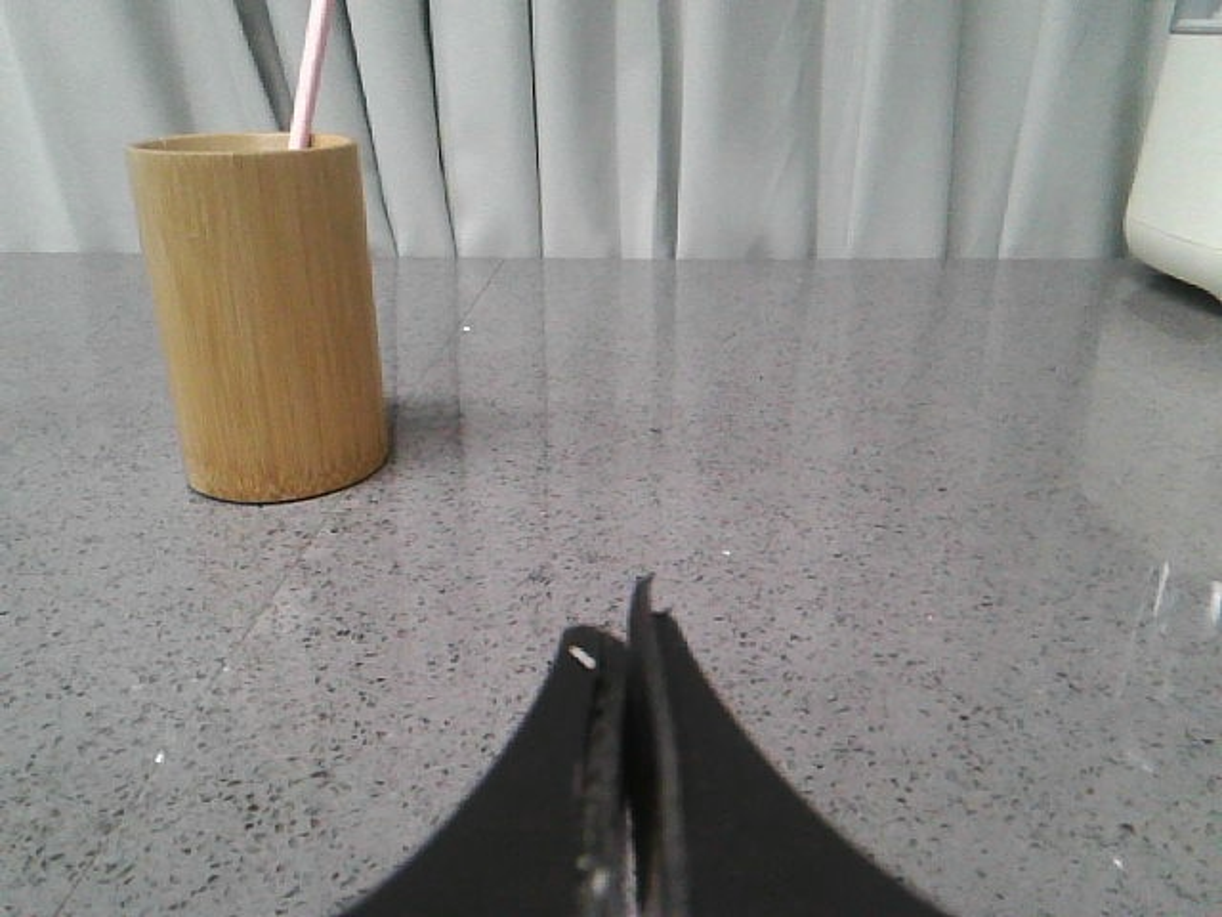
> I'd like the distance from the camera to the pale pink chopstick. Reply in plain English.
Relative to the camera, the pale pink chopstick sits at a depth of 381 mm.
> How long is the bamboo cylinder physically? Reply in plain English.
At full length, the bamboo cylinder measures close to 149 mm.
> How far does the bamboo cylinder lie from the point of view of this shot? Reply in plain English.
In this image, the depth of the bamboo cylinder is roughly 336 mm.
> Estimate the real-world distance between the bamboo cylinder at [264, 316] and the pale pink chopstick at [308, 73]. Reply in plain English.
The pale pink chopstick lies at a distance from the bamboo cylinder of about 113 mm.
